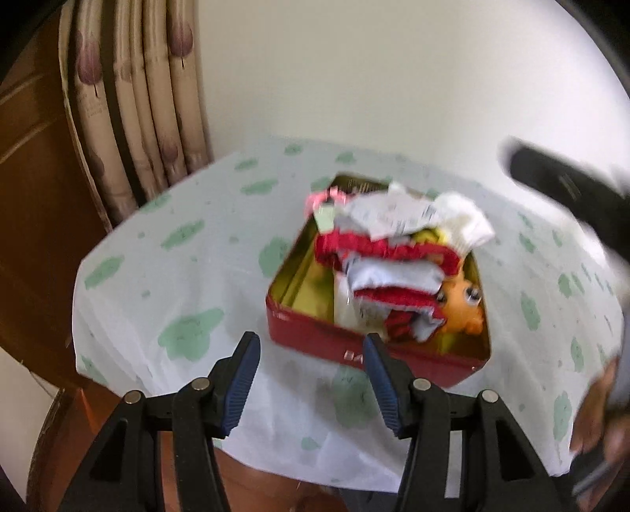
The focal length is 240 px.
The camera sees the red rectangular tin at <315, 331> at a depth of 15.8 centimetres.
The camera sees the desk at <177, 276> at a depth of 23.0 centimetres.
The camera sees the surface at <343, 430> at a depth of 14.3 centimetres.
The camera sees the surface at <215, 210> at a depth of 32.2 centimetres.
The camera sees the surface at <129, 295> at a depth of 20.7 centimetres.
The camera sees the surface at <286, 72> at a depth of 45.7 centimetres.
